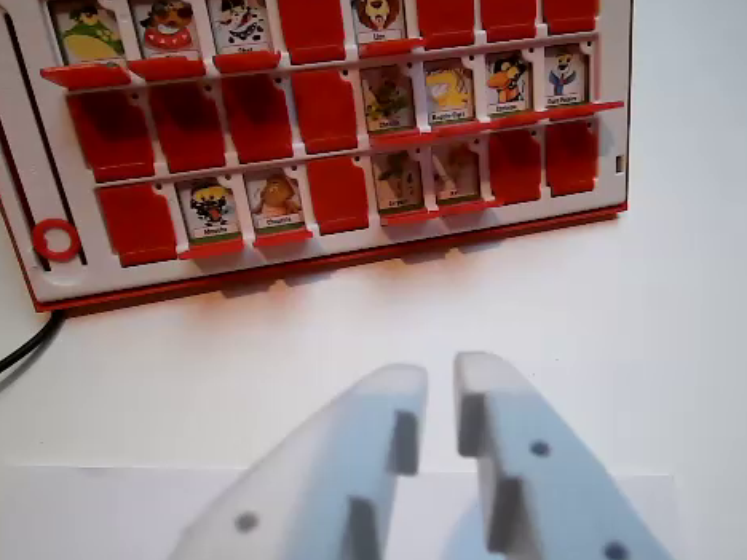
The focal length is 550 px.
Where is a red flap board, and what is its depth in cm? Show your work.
Location: (187, 123)
Edge pixels: (158, 132), (219, 120)
Span in the image = √((219 − 158)² + (132 − 120)²) = 62 px
Real span ≈ 2.7 cm
Distance from the camera = focal length × real span / span in the image = 550 × 2.7 / 62 = 24.0 cm
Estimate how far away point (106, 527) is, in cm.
22.6
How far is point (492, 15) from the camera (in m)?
0.261
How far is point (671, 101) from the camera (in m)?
0.360
